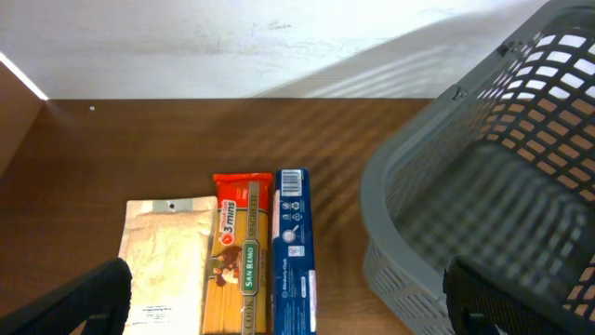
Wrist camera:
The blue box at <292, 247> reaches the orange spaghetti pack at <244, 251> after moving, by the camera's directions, 7.4 cm left, 1.7 cm down and 3.8 cm forward.
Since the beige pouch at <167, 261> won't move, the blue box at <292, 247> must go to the left in the image to meet it.
